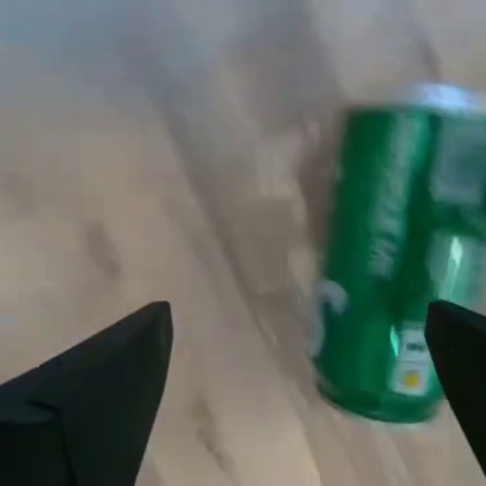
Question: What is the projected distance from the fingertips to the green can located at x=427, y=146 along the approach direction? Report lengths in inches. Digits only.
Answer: 2.0

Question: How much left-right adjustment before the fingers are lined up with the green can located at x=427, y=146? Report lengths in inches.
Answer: right 1.7

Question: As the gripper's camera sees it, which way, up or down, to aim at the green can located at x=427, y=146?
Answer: up

